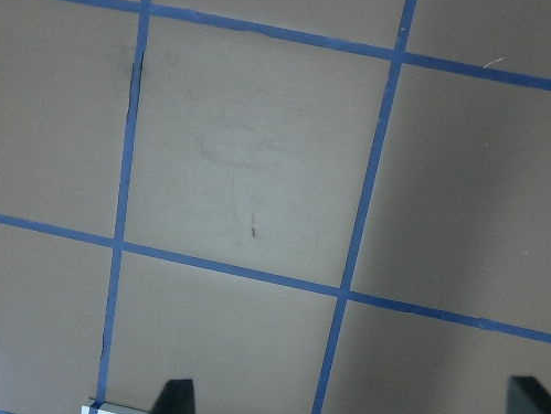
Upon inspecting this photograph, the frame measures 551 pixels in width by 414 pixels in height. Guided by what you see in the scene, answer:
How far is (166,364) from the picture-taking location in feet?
1.874

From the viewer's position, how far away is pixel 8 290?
0.581 metres

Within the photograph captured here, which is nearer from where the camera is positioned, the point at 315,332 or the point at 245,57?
the point at 245,57

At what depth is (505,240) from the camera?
48.1 cm

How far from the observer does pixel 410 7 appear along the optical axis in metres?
0.449

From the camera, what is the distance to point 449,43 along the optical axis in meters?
0.450

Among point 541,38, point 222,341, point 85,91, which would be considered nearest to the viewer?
point 541,38

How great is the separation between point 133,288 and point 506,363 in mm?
397

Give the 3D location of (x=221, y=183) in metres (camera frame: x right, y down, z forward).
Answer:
(-0.054, -0.023, 0.514)

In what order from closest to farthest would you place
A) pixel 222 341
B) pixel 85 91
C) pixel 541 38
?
1. pixel 541 38
2. pixel 85 91
3. pixel 222 341

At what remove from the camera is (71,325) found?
578 millimetres

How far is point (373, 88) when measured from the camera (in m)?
0.470

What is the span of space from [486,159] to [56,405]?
54.3 cm

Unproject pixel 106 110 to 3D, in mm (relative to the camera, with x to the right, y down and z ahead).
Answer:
(-166, -95, 516)

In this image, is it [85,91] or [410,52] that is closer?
[410,52]

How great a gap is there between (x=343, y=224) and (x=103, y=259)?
0.257m

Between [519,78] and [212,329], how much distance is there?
0.393 m

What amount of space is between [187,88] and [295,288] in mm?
226

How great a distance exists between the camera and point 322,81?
47.6cm

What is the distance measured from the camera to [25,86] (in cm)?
52.4

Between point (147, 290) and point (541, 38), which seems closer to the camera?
point (541, 38)

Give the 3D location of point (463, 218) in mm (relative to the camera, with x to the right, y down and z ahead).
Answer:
(181, 11, 483)

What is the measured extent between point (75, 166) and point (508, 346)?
477mm
